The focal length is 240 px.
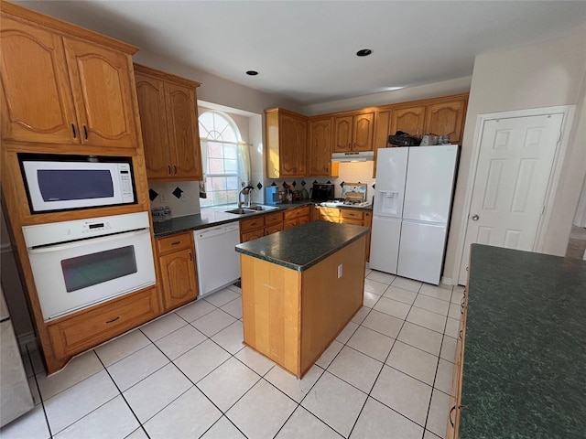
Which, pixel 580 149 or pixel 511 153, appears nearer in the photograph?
pixel 580 149

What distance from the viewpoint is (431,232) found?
2.91 metres

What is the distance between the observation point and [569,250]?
2396mm

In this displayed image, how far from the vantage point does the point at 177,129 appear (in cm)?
249

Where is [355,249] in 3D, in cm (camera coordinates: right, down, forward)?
(58, 28, 220)

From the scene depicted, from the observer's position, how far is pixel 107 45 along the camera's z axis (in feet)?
5.64

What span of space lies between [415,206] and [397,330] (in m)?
1.53

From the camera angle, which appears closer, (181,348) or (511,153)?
(181,348)

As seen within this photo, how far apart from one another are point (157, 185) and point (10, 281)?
4.55 feet

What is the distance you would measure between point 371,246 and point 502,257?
1.83 m

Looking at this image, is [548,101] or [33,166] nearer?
[33,166]

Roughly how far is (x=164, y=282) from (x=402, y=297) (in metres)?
2.56

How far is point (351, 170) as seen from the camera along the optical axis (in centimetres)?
418

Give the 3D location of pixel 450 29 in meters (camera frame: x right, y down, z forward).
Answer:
(1.32, -1.60, 2.00)

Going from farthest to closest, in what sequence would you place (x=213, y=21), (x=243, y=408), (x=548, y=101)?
(x=548, y=101), (x=213, y=21), (x=243, y=408)

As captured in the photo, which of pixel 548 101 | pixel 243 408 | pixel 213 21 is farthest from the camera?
pixel 548 101

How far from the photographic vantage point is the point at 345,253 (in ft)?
6.66

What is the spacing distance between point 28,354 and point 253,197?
117 inches

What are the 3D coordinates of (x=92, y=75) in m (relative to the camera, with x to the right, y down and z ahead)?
(-1.42, -1.02, 1.68)

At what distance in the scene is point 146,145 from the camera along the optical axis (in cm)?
228

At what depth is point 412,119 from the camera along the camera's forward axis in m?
3.24

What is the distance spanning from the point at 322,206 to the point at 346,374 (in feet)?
8.50

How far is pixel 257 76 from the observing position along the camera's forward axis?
3.05 meters
